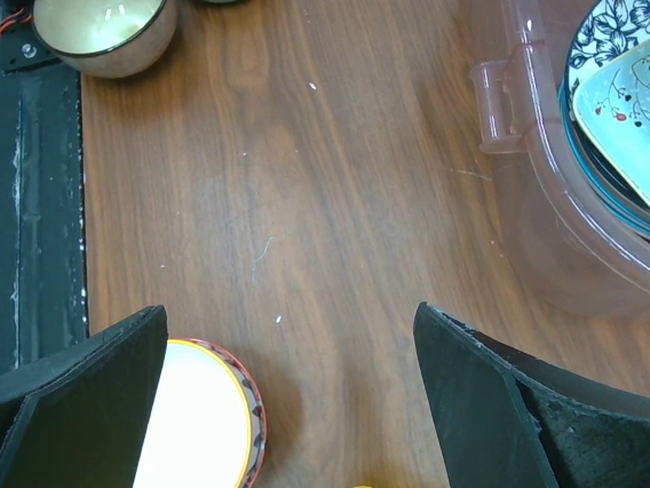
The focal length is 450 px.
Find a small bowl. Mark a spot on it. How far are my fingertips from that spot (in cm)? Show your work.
Where the fingertips would meet: at (288, 315), depth ≈ 14.9 cm
Small bowl: at (109, 28), depth ≈ 44.0 cm
Forward = object depth − fingertip depth = 44.0 − 14.9 = 29.1 cm
Right of the fingertips ≈ -18.0 cm
Down from the fingertips ≈ -24.8 cm
Total distance = √(forward² + right² + down²) = √(29.1² + (-18.0)² + (-24.8)²) = 42.3 cm
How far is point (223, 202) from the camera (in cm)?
39.0
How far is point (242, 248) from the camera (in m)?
0.376
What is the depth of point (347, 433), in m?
0.323
